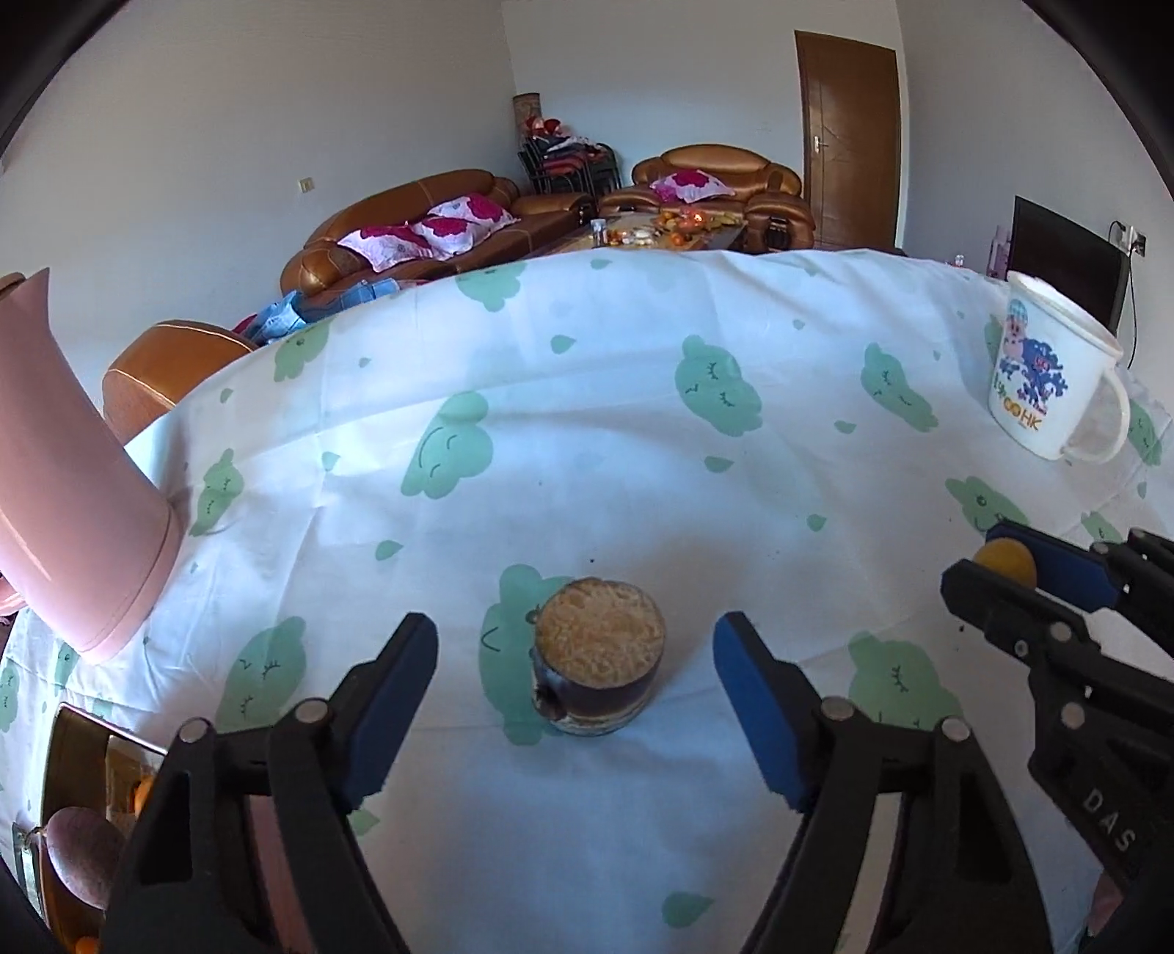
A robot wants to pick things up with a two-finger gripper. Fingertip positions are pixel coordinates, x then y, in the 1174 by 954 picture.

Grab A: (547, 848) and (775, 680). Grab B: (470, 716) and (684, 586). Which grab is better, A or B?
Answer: B

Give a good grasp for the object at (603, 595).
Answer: [[503, 687], [699, 652]]

